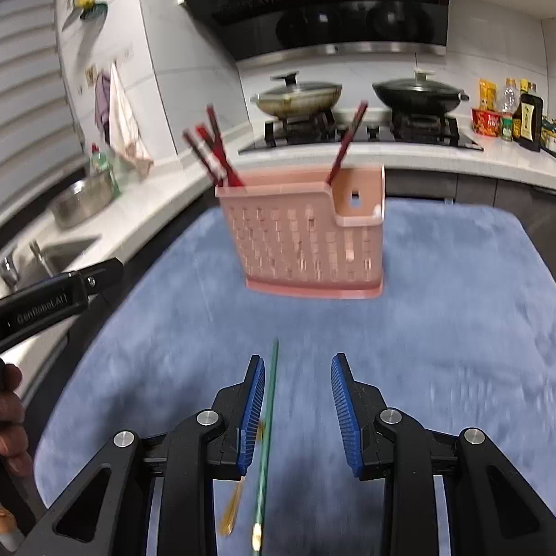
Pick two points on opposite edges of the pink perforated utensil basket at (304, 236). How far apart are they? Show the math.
Real size ≈ 16.3 cm
Edge pixels: (300, 166), (300, 296)
Size in the image = 296 - 166 = 130 px
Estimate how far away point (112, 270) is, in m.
0.16
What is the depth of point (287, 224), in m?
0.30
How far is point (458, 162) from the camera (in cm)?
56.9
